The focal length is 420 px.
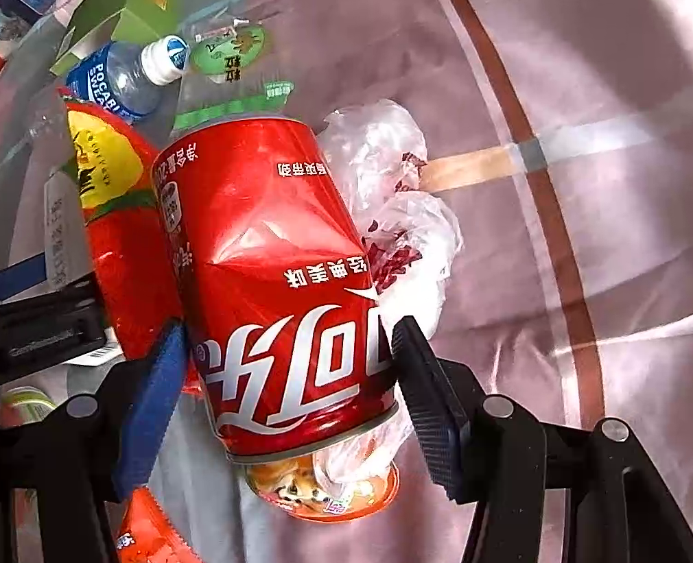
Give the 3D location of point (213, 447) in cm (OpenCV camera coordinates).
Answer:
(-6.3, 8.5, 19.2)

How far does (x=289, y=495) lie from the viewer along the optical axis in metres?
0.150

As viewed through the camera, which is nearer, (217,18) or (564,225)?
(564,225)

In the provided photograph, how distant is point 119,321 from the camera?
127 millimetres

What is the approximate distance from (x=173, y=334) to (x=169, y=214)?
0.106ft

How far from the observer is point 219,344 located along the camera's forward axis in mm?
100

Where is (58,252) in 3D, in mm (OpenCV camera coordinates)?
(-168, -12, 206)

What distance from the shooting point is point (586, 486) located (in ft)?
0.215

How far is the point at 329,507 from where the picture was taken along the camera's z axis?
15.0 cm

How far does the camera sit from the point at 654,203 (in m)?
0.138

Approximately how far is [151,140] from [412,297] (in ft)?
0.722

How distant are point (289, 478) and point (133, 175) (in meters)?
0.127

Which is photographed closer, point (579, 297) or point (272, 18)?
point (579, 297)

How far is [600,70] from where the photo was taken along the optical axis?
0.154 meters

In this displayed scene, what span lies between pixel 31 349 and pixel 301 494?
0.118 metres

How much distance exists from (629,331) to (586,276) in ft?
0.095

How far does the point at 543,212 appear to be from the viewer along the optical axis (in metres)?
0.158

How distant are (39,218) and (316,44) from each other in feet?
0.932

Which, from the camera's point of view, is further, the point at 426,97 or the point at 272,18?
the point at 272,18

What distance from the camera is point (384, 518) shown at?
6.14 inches

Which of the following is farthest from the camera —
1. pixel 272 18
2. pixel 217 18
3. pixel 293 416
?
pixel 217 18

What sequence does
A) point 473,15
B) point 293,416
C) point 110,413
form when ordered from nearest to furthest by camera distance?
point 110,413, point 293,416, point 473,15

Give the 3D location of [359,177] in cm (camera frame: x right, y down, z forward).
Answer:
(0.5, -3.8, 15.1)
